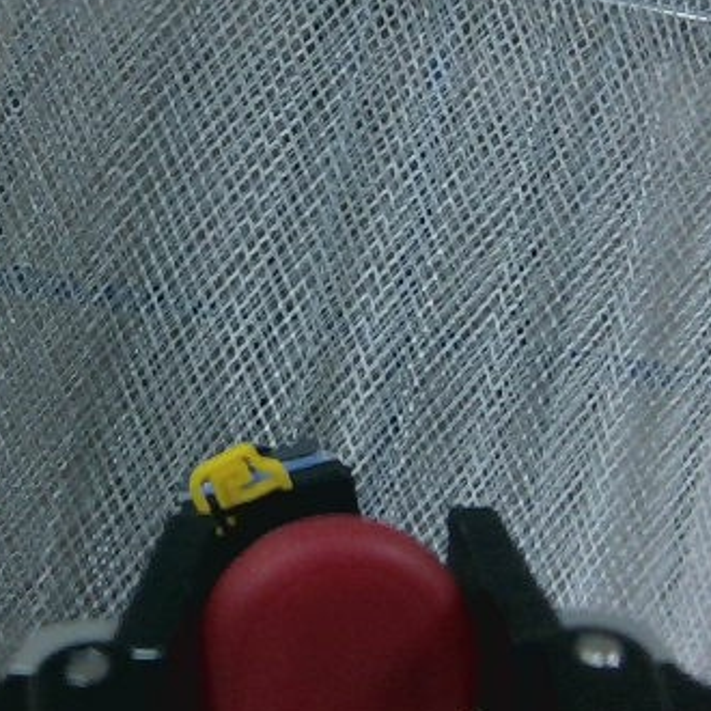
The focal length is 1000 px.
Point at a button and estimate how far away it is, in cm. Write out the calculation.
Position in the image: (337, 630)
Edges: (203, 619), (464, 619)
Size in pixels = 464 - 203 = 261 px
Actual size ≈ 3.4 cm
Distance = focal length × actual size / size in pixels = 1000 × 3.4 / 261 = 13.0 cm
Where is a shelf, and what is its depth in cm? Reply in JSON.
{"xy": [423, 227], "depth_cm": 37.3}
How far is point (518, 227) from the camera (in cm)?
37.7
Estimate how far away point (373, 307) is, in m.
0.37
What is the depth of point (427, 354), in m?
0.37
